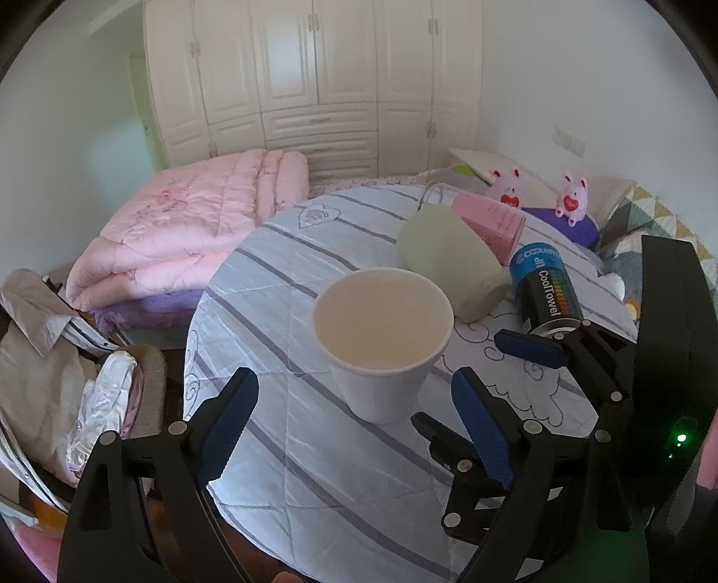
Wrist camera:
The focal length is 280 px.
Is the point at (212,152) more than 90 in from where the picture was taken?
no

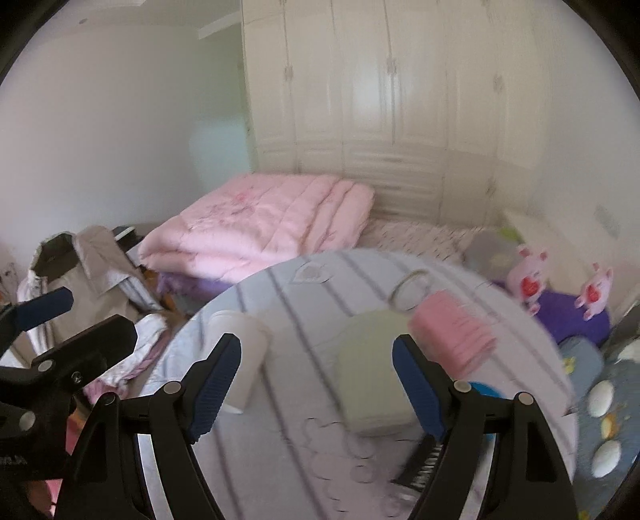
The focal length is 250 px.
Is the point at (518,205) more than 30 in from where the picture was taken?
yes

